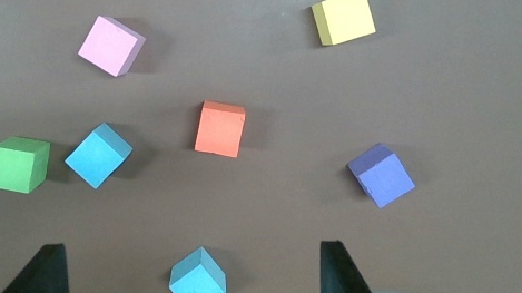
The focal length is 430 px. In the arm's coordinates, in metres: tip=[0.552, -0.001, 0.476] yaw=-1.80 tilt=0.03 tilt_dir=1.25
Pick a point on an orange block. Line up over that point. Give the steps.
Orange block: pixel (222, 119)
Spot straight below the gripper: (221, 94)
Error right in the picture ≈ 0.001 m
Error up in the picture ≈ -0.026 m
Picture right, in the arm's axes = (cos(yaw), sin(yaw)) = (cos(-1.80), sin(-1.80)) = (-0.227, -0.974)
Picture up, in the arm's axes = (-sin(yaw), cos(yaw)) = (0.974, -0.227)
Move = error right × picture right + error up × picture up = 0.001 × (-0.227, -0.974) + (-0.026) × (0.974, -0.227) = (-0.026, 0.005) m
Goal = tip + move = (0.552, -0.001) + (-0.026, 0.005) = (0.526, 0.004) m
Length of the move = √((-0.026)² + 0.005²) = 0.026 m
Lined up before the move (within 0.02 m)? 0.026 ≥ 0.02, so no
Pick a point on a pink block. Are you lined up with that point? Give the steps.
Pink block: pixel (112, 45)
Spot straight below the gripper: (221, 94)
Error right in the picture ≈ -0.141 m
Error up in the picture ≈ 0.076 m
Picture right, in the arm's axes = (cos(yaw), sin(yaw)) = (cos(-1.80), sin(-1.80)) = (-0.227, -0.974)
Picture up, in the arm's axes = (-sin(yaw), cos(yaw)) = (0.974, -0.227)
Move = error right × picture right + error up × picture up = -0.141 × (-0.227, -0.974) + 0.076 × (0.974, -0.227) = (0.106, 0.120) m
Goal = tip + move = (0.552, -0.001) + (0.106, 0.120) = (0.658, 0.119) m
Length of the move = √(0.106² + 0.120²) = 0.160 m
Lined up (within 0.02 m)? 0.160 ≥ 0.02, so no
